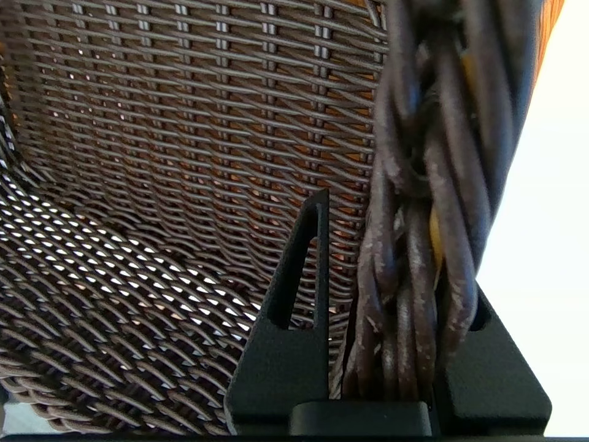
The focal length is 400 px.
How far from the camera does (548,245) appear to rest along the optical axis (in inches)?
10.07

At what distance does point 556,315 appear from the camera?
268 mm

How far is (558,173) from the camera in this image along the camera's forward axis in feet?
0.785

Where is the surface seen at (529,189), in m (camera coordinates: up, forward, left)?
(0.021, 0.251, -0.156)

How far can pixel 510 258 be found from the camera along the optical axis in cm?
27.0

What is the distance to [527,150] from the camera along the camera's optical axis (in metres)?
0.244

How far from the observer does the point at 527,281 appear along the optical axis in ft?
0.884

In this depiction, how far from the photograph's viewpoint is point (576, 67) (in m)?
0.217

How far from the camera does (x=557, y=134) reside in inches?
9.15

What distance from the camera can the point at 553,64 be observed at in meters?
0.222

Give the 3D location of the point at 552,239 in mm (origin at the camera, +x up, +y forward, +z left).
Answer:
(-12, 253, -174)

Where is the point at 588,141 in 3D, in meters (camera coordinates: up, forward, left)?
(0.048, 0.226, -0.179)
